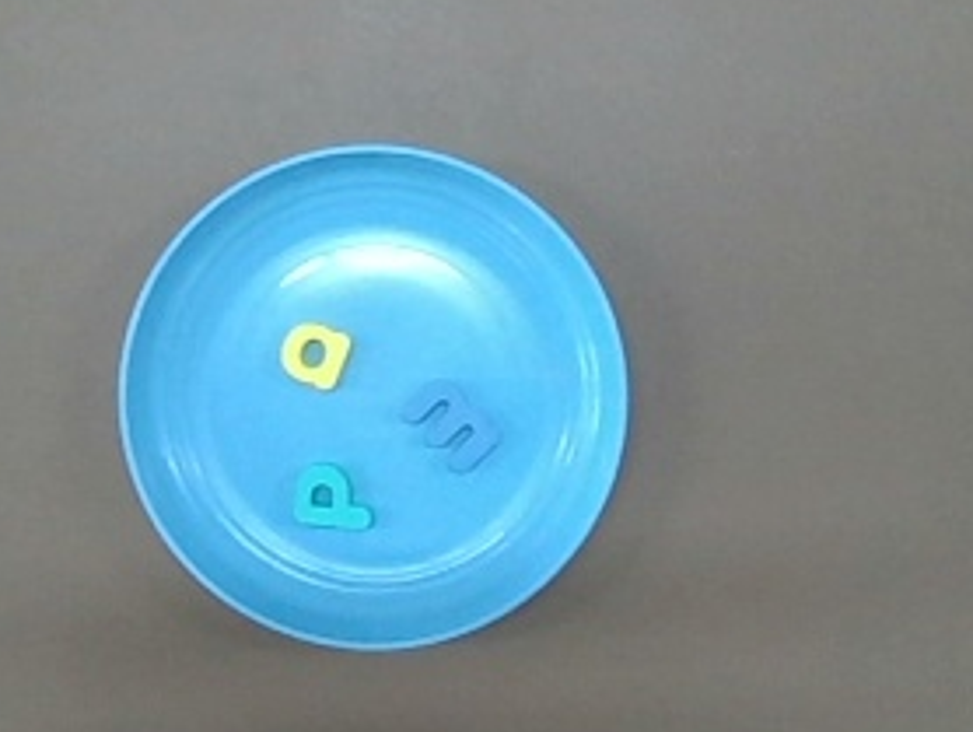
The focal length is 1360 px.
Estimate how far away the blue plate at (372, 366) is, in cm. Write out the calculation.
Physical size ≈ 19.8 cm
Opposite edges: (120, 399), (624, 399)
Apparent size = 624 - 120 = 504 px
Distance from the camera = focal length * physical size / apparent size = 1360 * 19.8 / 504 = 53.4 cm
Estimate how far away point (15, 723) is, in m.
0.569
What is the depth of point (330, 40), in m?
0.547
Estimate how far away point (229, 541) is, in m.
0.547
